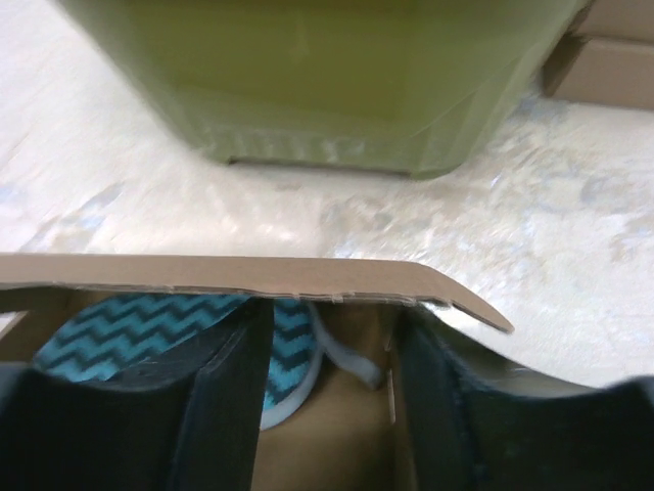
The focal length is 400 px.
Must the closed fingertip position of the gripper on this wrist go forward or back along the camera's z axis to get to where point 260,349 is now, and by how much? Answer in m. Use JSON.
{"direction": "back", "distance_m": 0.030}

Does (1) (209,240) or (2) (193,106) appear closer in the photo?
(2) (193,106)

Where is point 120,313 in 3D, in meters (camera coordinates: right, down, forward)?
(-0.116, 0.033, 0.215)

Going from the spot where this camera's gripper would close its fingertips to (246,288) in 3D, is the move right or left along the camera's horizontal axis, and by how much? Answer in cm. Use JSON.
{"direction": "left", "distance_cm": 2.1}

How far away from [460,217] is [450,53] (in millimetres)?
131

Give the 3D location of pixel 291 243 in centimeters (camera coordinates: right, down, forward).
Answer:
(-2.9, -0.5, 26.8)

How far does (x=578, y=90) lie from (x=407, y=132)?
0.535ft

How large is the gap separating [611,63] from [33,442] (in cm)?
33.2

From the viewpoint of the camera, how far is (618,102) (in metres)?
0.285

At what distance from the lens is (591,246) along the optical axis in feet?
0.841

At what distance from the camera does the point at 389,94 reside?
0.181 metres

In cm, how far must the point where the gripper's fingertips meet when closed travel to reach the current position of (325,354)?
9.1

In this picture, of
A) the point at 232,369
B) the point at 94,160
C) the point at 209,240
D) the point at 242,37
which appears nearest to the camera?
the point at 232,369

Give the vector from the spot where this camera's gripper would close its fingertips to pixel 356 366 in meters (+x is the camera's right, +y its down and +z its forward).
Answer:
(0.013, 0.049, 0.083)

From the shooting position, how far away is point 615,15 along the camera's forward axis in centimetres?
22.9

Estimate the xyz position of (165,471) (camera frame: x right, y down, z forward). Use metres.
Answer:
(-0.026, 0.034, 0.061)

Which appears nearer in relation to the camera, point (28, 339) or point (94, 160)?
point (28, 339)

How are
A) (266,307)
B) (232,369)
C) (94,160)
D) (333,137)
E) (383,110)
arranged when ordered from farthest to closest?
(94,160), (333,137), (383,110), (266,307), (232,369)

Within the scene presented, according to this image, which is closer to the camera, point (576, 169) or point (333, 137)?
point (333, 137)

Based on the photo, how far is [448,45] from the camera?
0.151 m

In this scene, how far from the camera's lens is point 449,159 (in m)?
0.237

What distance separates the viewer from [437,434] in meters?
0.082

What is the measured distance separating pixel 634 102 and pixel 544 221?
0.115 meters

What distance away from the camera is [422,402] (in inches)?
3.80

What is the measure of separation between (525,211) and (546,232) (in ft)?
0.062

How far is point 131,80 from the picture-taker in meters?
0.205

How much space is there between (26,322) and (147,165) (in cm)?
13.1
